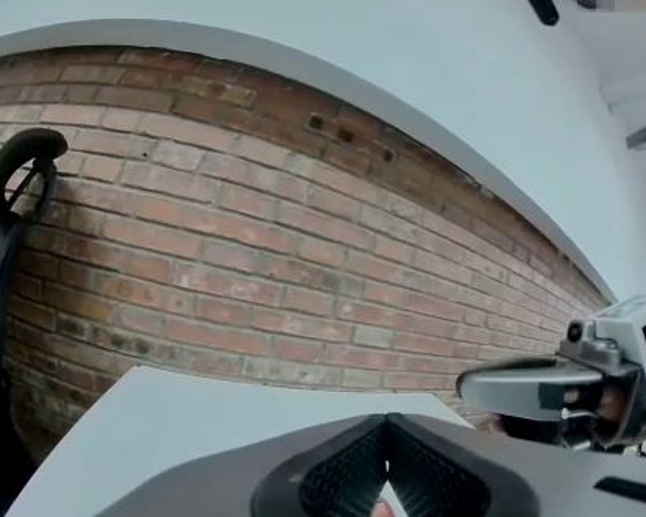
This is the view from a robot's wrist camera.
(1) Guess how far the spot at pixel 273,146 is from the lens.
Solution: Roughly 53.9 centimetres from the viewpoint.
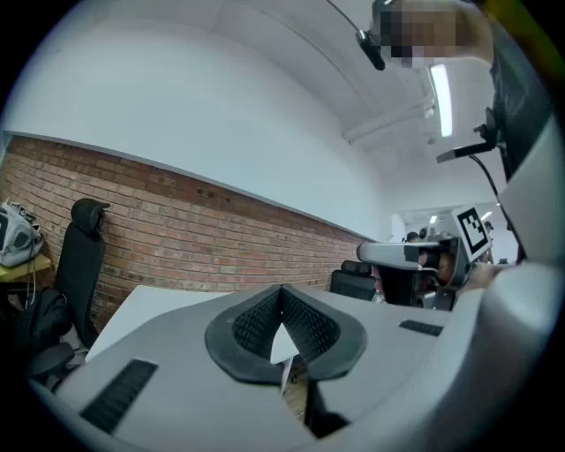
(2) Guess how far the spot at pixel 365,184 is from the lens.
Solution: Roughly 205.4 centimetres from the viewpoint.
